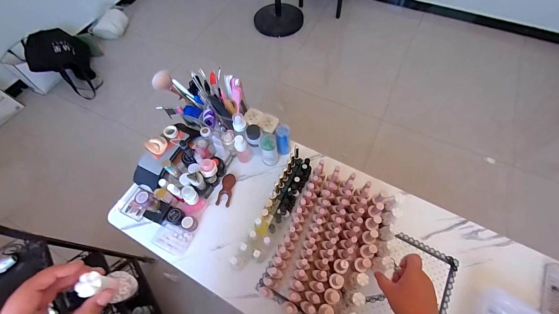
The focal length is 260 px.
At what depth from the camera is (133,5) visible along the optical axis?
7.301ft

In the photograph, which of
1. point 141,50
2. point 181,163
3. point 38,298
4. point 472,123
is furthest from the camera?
point 141,50

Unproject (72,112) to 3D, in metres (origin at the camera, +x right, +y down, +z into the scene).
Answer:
(-1.476, -0.316, 1.822)

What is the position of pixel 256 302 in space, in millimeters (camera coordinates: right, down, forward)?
(-53, 331, 579)

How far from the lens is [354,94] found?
1.987 m

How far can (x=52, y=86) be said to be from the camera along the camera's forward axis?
176.7 cm

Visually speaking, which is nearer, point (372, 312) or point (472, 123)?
point (372, 312)

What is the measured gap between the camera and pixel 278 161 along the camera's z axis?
0.731 meters

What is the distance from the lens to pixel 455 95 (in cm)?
176.5

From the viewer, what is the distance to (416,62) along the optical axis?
1.946 metres

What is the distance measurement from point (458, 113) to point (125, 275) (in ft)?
6.672

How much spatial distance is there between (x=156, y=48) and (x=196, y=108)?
1.960m

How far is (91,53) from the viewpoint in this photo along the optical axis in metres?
1.937

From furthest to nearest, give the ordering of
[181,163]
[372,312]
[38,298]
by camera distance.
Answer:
[181,163] > [372,312] > [38,298]

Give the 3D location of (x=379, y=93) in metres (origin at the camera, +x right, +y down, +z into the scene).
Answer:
(0.700, -0.448, 1.790)

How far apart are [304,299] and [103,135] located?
2079 millimetres

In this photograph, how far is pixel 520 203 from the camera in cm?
140.9

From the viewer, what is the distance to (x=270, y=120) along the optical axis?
67.5cm

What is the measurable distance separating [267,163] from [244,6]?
7.264ft

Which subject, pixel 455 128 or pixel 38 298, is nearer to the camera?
pixel 38 298

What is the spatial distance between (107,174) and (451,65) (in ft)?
9.162

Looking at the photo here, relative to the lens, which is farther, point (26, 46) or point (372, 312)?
point (26, 46)

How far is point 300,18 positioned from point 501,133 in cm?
160.4
